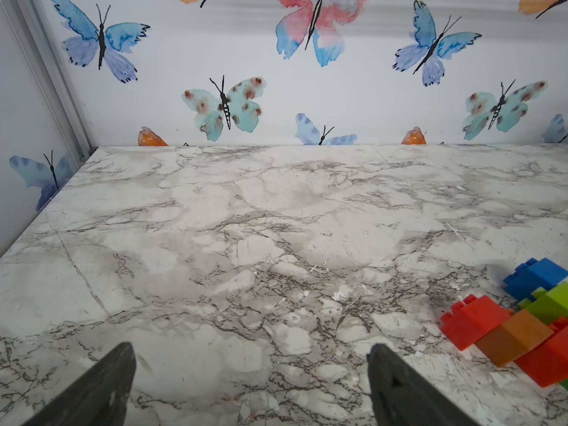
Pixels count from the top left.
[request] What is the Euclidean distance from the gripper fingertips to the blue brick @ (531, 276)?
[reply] The separation between the fingertips and the blue brick @ (531, 276) measures 289mm.
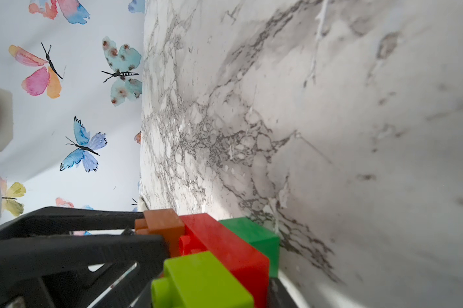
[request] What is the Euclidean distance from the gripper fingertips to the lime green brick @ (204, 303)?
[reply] The separation between the fingertips and the lime green brick @ (204, 303) measures 36mm.
